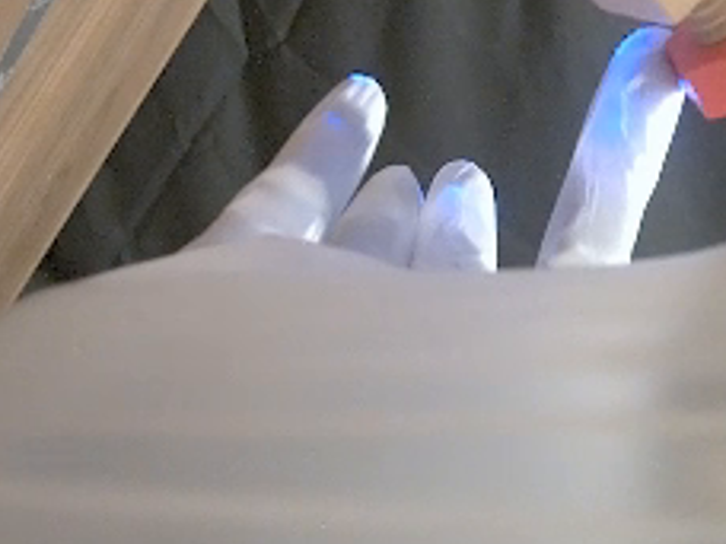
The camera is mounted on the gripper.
Next, the distance between the surface at (183, 23) and the surface at (138, 71). [centimetres]
Answer: 4.7 centimeters
Calculate the distance from the surface at (205, 132) to the surface at (119, 249). [centimetres]
Answer: 12.6 centimeters
Determine whether the surface at (138, 71) is located at a distance greater than 20 centimeters from the camera. Return a boolean.
Answer: True
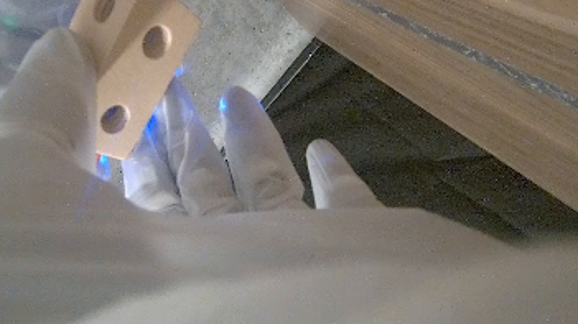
Next, the distance between the surface at (13, 33) and the wooden block @ (127, 48). [centimetres]
Answer: 10.9 centimeters
Calculate the distance from the surface at (555, 12) to the surface at (440, 41). [centimetres]
Answer: 14.4 centimeters
Determine whether the wooden block @ (127, 48) is located at a distance greater than 20 centimeters from the camera. Return a boolean.
Answer: False
